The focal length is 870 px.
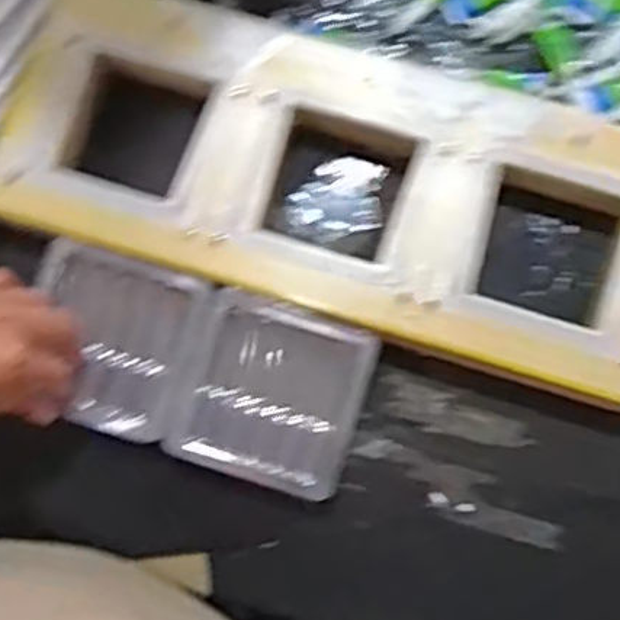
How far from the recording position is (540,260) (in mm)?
556

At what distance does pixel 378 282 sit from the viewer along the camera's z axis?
0.52 metres

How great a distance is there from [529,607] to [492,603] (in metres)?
0.02

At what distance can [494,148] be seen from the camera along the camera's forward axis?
525 millimetres

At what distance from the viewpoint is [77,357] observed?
0.54 meters

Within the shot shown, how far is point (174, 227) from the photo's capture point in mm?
532

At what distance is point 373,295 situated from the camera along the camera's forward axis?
52.0 centimetres

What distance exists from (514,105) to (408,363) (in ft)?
0.58

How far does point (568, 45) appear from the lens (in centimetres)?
57.8

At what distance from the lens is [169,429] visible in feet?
1.72

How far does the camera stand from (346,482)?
1.743 feet

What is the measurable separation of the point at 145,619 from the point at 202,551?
6.7 centimetres

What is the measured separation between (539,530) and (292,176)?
0.889 feet

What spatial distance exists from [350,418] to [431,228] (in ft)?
0.41

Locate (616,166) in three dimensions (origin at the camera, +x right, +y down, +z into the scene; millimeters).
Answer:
(187, -88, 523)

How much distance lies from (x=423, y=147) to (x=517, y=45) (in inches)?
4.47

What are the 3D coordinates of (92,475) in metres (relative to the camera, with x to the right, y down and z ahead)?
(-0.132, 0.100, 0.532)

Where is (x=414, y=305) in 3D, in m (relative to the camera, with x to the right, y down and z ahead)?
(0.063, -0.003, 0.517)
